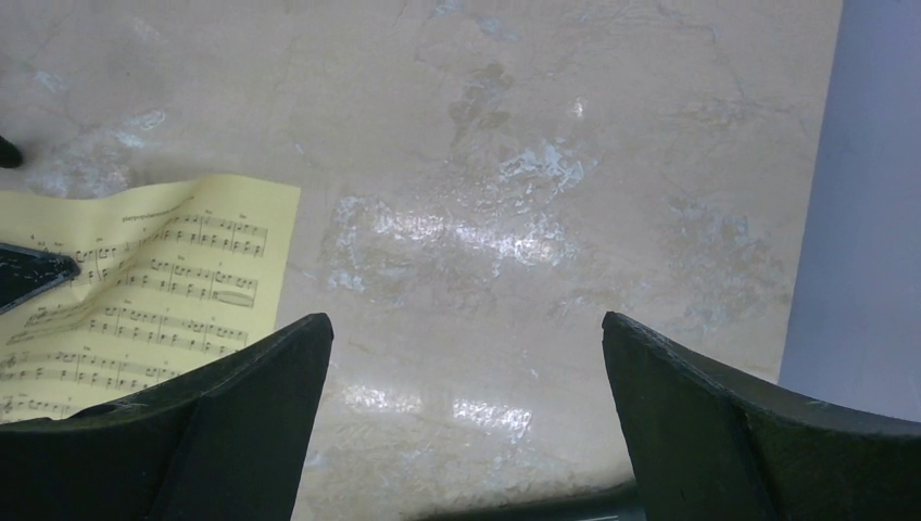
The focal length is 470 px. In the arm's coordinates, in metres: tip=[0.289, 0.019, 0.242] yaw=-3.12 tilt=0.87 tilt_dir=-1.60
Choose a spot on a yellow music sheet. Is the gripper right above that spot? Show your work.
Yellow music sheet: pixel (177, 244)
Going straight down, the gripper lands at: (450, 316)
Error right in the picture ≈ -0.213 m
Error up in the picture ≈ 0.057 m
Picture right, in the arm's axes = (cos(yaw), sin(yaw)) = (cos(-3.12), sin(-3.12)) = (-1.000, -0.022)
Picture up, in the arm's axes = (-sin(yaw), cos(yaw)) = (0.022, -1.000)
Move = error right × picture right + error up × picture up = -0.213 × (-1.000, -0.022) + 0.057 × (0.022, -1.000) = (0.214, -0.052) m
Target = tip + move = (0.289, 0.019) + (0.214, -0.052) = (0.503, -0.033) m
Distance to move = √(0.214² + (-0.052)²) = 0.220 m
Lined up (within 0.02 m)? 0.220 ≥ 0.02, so no
